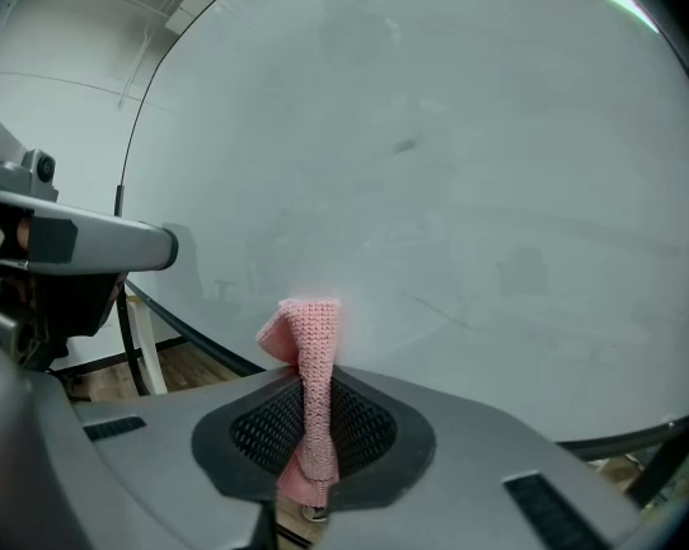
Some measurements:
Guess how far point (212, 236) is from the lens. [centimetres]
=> Roughly 14.3 centimetres.
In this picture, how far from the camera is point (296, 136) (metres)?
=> Roughly 0.109 metres.
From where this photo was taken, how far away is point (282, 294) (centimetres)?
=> Roughly 11.4 centimetres.
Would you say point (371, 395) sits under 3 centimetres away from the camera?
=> No.
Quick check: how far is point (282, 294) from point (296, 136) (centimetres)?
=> Roughly 10.5 centimetres.
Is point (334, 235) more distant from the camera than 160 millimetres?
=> No.
